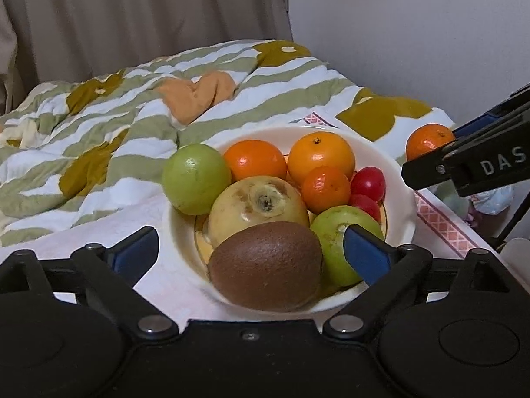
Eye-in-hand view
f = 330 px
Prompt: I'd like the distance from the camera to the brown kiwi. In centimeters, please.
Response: around 15.9 centimetres

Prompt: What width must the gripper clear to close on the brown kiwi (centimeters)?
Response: around 6.2 centimetres

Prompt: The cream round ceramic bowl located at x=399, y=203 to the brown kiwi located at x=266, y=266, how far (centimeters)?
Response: around 14.0 centimetres

